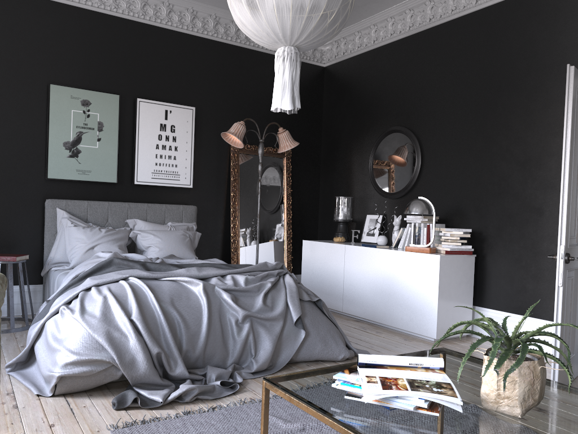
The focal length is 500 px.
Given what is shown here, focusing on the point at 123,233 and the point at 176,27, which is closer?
the point at 123,233

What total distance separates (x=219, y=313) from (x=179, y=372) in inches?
23.8

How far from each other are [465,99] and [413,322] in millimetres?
2510

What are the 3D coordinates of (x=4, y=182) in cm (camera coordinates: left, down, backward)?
(309, -48, -544)

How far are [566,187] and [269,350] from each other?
249 cm

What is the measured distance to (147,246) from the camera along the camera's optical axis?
5.66 metres

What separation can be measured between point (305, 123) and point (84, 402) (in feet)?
17.6

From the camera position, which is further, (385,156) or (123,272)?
(385,156)

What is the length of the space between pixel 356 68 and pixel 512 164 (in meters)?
2.91

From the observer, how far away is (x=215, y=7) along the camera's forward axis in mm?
6558

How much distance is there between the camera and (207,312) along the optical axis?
3752 millimetres

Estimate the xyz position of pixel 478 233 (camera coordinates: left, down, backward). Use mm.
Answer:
(-2032, 65, -5370)

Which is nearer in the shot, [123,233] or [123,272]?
[123,272]

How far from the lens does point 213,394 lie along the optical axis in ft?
11.0

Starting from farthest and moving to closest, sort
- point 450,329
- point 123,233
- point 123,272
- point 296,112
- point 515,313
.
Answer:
point 123,233
point 515,313
point 123,272
point 296,112
point 450,329

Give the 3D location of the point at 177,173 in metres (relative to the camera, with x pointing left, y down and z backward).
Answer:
(1.44, -0.69, -6.45)

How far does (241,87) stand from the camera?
6.95 meters

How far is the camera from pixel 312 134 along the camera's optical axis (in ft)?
25.1

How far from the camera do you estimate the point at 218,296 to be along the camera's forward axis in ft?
12.9

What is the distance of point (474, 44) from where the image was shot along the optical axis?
546 cm

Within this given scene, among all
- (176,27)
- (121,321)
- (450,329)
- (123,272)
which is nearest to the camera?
(450,329)

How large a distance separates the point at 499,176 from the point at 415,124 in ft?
4.49

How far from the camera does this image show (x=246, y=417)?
2993 mm
